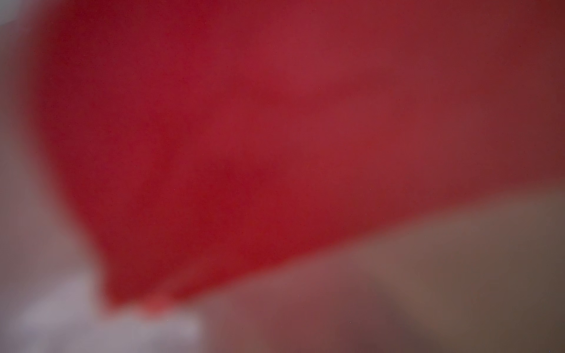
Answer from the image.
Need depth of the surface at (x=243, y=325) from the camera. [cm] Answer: 6.5cm
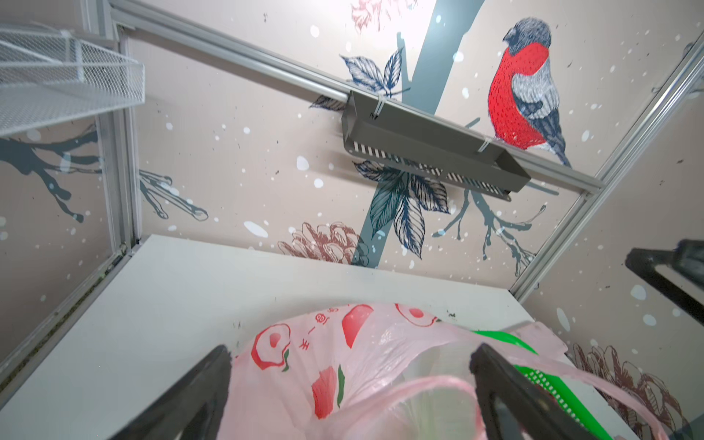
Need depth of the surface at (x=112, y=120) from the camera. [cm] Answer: 45.7cm
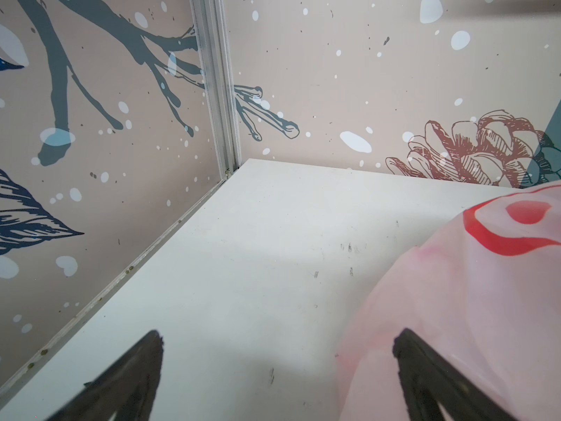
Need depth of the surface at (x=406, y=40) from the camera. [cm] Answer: 36.7cm
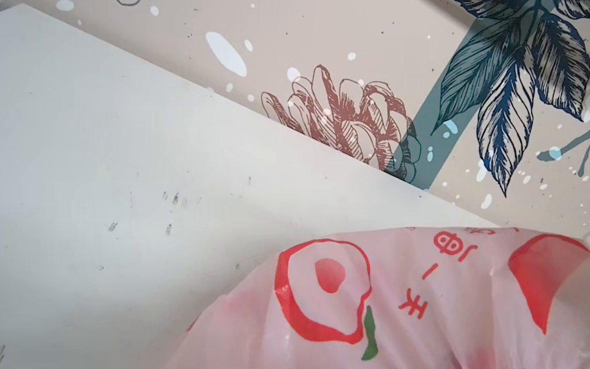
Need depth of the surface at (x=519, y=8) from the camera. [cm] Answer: 48.7cm
